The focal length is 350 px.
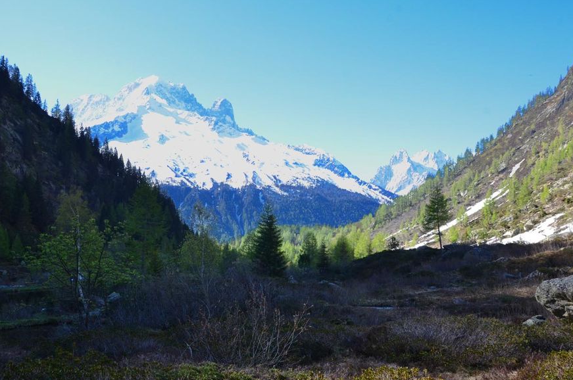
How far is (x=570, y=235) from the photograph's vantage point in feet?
116

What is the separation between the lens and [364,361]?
309 inches

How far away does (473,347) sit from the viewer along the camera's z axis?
309 inches

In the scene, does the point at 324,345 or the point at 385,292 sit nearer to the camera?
the point at 324,345

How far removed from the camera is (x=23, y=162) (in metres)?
69.4

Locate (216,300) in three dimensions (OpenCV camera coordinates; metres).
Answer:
(-2.96, 4.60, 14.65)

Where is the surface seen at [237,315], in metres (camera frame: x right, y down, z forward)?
(-1.24, 3.15, 8.80)

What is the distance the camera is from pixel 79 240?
17.4m

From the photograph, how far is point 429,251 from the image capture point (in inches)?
1708

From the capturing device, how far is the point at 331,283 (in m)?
30.9

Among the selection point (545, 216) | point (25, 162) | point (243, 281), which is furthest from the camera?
point (25, 162)

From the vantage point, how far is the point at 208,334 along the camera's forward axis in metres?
8.52

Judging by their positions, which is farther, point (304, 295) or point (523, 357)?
point (304, 295)

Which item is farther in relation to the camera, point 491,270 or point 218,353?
point 491,270

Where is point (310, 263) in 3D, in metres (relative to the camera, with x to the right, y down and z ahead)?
(4.76, 14.52, 68.89)

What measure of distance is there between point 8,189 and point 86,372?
6658 cm

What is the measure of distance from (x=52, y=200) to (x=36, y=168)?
9287 mm

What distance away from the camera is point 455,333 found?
8.65m

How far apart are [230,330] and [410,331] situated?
15.1ft

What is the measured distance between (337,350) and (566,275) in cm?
1645

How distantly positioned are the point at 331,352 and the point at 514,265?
21.7 m

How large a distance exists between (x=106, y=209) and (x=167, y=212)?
12572mm

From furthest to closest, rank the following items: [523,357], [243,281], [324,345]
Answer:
[243,281], [324,345], [523,357]
